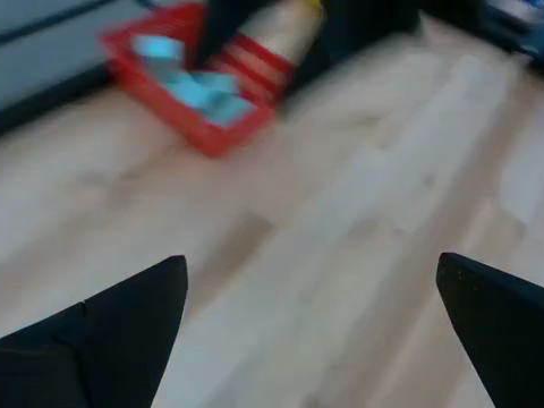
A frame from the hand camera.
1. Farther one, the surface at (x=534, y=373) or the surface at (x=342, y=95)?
the surface at (x=342, y=95)
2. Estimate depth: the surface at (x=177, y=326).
~98 mm
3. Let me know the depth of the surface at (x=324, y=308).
~277 mm
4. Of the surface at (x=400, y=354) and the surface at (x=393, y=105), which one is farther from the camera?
the surface at (x=393, y=105)
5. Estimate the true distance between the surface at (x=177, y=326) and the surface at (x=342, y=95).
~372 mm
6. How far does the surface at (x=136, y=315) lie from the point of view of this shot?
~77 mm
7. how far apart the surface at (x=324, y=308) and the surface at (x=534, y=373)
~212 mm
